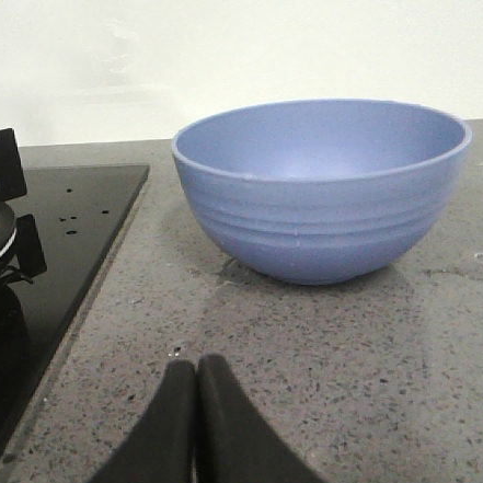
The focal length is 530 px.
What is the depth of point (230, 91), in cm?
56.0
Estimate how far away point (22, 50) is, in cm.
55.2
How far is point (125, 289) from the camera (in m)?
0.299
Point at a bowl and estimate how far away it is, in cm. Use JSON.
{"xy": [317, 192], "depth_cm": 21.8}
